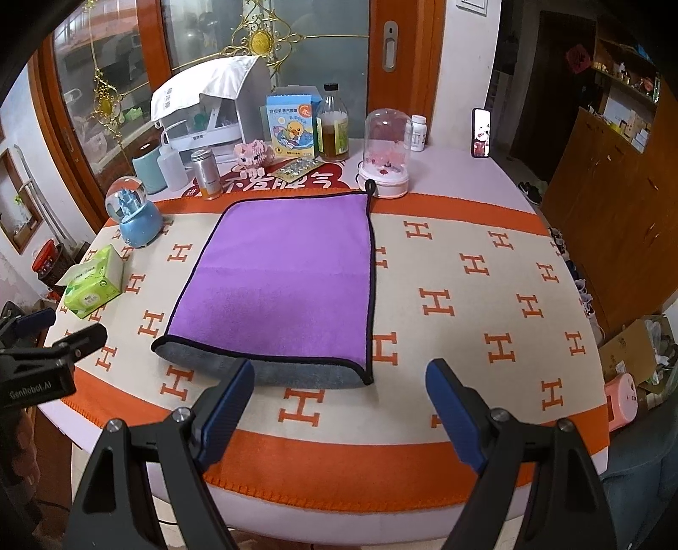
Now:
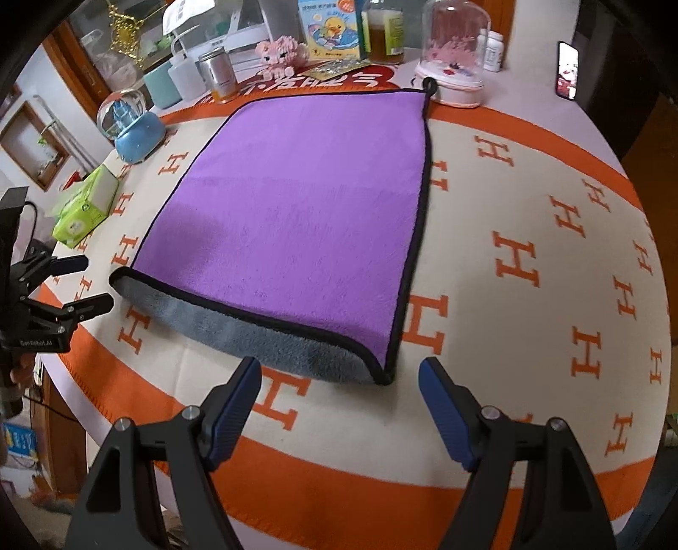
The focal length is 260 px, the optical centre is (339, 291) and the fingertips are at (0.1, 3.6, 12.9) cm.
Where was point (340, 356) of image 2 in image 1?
[342, 371]
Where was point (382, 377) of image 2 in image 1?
[368, 379]
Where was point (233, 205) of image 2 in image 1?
[246, 289]
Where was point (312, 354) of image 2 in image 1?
[326, 373]
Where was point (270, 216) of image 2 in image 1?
[277, 296]
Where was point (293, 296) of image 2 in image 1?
[304, 343]
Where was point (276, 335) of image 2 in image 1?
[302, 366]
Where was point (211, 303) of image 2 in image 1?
[250, 355]
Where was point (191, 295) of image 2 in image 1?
[232, 352]
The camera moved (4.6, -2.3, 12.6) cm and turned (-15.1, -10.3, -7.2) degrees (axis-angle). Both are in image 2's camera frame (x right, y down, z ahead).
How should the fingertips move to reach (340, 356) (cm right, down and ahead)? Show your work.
Same point in image 1: (342, 371)
Lens distortion: too large to triangulate
Estimated depth ≈ 15.2 cm
Right of the camera = (x − centre x) × depth / focal length = (340 − 339) × 15.2 / 260 = 0.1 cm
Down from the camera = (y − centre y) × depth / focal length = (356 − 291) × 15.2 / 260 = 3.8 cm
From the fingertips = (right, down, depth) − fingertips = (0.1, 3.8, 15.2) − (0.1, 3.6, 12.9) = (0.0, 0.2, 2.3) cm
Between the fingers? no
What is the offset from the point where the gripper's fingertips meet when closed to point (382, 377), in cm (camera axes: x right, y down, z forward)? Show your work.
Same point in image 1: (368, 379)
Lens distortion: small
Corrected for the turn = (368, 379) rotated by (15.1, 10.3, 7.2) degrees = (407, 315)
Disparity in y = 315 − 377 = -62 px
Pixels from centre = 315 − 291 = 24 px
Depth = (focal length × move down − pixels from centre × move ahead) / disparity = (260 × (-2.3) − 24 × 12.6) / (-62) = (-598 − 302.4) / (-62) = -900.4 / (-62) = 14.5 cm
Right of the camera ≈ 2.5 cm
Down from the camera ≈ 5.1 cm
From the fingertips = (right, down, depth) − fingertips = (2.5, 5.1, 14.5) − (0.1, 3.6, 12.9) = (2.4, 1.5, 1.6) cm
Between the fingers? maybe
